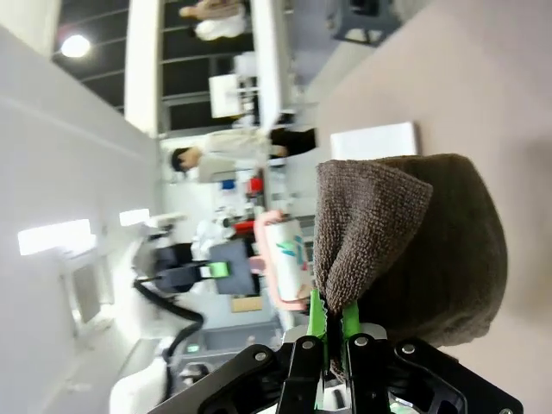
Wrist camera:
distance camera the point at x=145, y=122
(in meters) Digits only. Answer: 5.17
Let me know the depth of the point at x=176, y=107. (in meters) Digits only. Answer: 5.59
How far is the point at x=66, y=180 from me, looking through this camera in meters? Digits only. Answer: 2.39
